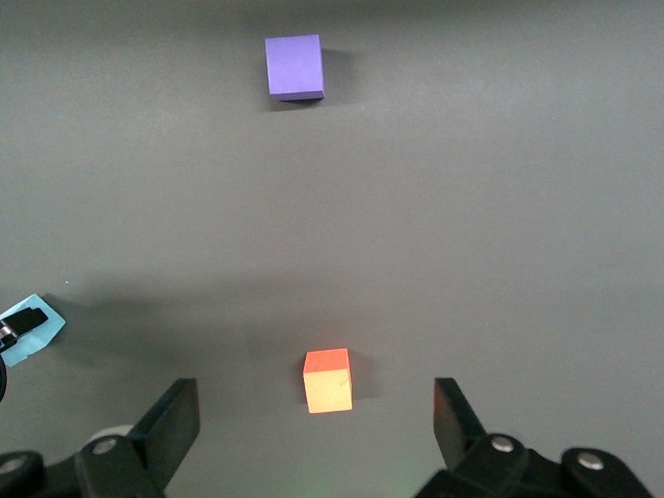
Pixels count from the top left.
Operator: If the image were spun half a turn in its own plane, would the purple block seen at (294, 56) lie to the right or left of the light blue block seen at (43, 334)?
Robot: Left
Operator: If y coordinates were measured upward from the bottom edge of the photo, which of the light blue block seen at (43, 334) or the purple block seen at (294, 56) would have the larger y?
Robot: The purple block
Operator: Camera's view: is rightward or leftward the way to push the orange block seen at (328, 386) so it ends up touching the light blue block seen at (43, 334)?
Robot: Leftward
